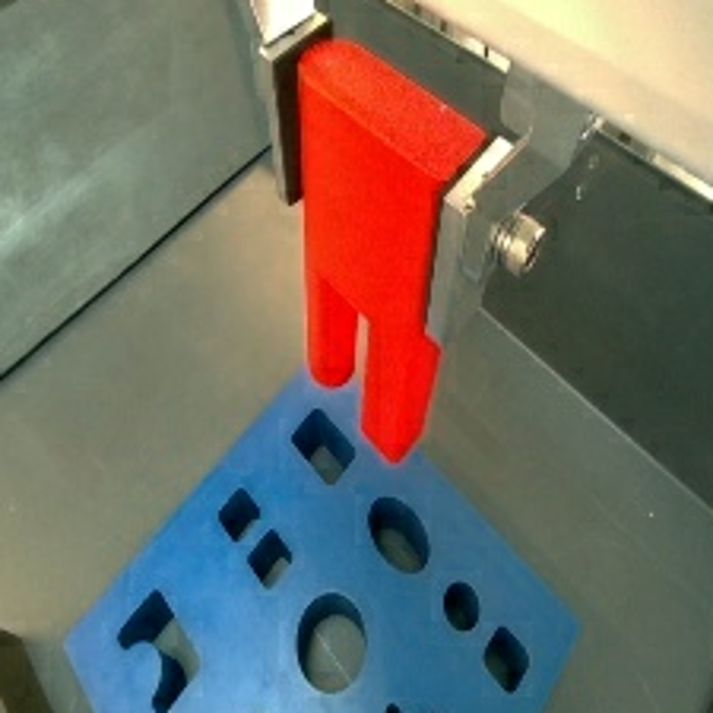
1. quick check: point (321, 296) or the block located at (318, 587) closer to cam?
Looking at point (321, 296) and the block located at (318, 587), the camera sits closer to point (321, 296).
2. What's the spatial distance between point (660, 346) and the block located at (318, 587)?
Measured point to point, point (660, 346) and the block located at (318, 587) are 27.1cm apart.
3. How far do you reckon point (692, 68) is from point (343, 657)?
The actual distance between point (692, 68) and point (343, 657) is close to 34.0cm.
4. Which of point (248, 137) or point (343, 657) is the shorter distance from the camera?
Checking point (248, 137) against point (343, 657), the one with less depth is point (343, 657).
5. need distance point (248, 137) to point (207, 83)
The direct distance between point (248, 137) and point (207, 83) works out to 6.0cm.
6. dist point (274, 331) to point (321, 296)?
A straight line from point (274, 331) to point (321, 296) would be 30.4cm long.
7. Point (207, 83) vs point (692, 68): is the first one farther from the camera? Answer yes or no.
Yes
